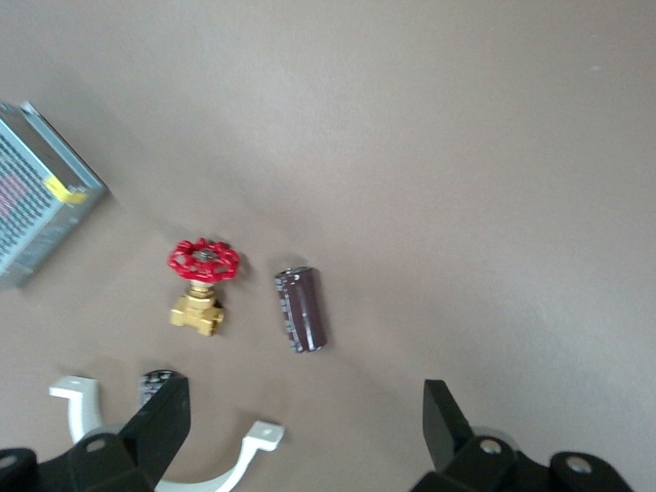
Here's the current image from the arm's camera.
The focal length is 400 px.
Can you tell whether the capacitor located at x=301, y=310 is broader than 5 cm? no
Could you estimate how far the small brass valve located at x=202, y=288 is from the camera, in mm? Depth: 307 mm.
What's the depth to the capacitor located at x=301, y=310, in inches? The depth is 11.8 in.
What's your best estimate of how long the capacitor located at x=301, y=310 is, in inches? Looks like 2.5 in.
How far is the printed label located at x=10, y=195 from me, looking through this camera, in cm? Maybe 30.4 cm.
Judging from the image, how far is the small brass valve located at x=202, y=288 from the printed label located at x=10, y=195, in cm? They're about 16.4 cm apart.
